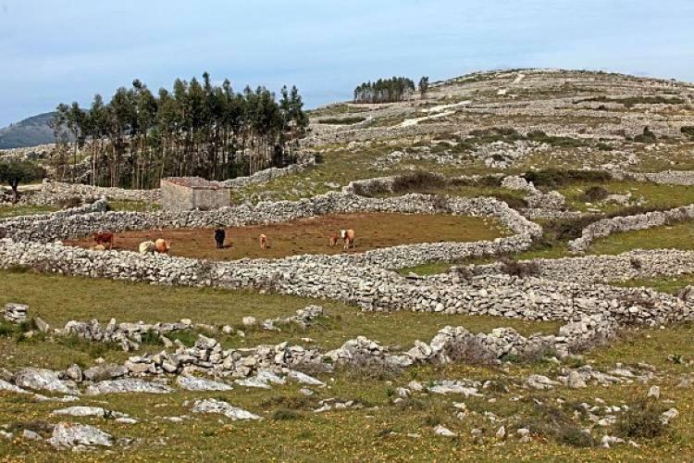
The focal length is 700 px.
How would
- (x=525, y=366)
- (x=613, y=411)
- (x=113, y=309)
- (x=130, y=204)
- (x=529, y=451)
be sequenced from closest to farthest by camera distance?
(x=529, y=451) < (x=613, y=411) < (x=525, y=366) < (x=113, y=309) < (x=130, y=204)

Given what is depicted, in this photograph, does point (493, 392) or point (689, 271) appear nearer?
point (493, 392)

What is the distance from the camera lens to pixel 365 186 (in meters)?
70.8

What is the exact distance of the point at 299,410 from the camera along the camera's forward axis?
57.1 ft

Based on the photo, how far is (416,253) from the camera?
4378 cm

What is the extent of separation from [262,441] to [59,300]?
18475 mm

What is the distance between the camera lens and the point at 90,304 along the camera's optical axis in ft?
97.1

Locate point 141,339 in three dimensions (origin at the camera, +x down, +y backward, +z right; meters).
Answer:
(3.62, -23.45, -6.92)

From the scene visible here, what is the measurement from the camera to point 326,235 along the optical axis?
5234cm

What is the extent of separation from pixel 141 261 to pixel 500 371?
66.4 ft

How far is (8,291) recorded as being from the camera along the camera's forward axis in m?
31.0

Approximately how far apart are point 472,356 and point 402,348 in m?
2.58

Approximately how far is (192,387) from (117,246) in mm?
27291

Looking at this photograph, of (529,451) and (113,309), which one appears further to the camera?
(113,309)

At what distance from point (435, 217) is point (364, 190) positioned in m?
10.2

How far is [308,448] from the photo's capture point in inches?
569

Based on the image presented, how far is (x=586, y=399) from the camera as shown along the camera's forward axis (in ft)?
63.4

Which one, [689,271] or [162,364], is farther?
[689,271]

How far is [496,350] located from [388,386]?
6.02 m

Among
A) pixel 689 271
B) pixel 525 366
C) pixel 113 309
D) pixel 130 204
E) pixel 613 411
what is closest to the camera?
pixel 613 411

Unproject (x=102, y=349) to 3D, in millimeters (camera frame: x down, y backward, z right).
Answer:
(3712, -21953, -7701)

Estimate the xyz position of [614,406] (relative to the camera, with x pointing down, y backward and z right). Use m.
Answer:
(4.66, -18.62, 7.15)

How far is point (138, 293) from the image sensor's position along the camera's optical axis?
32.8m
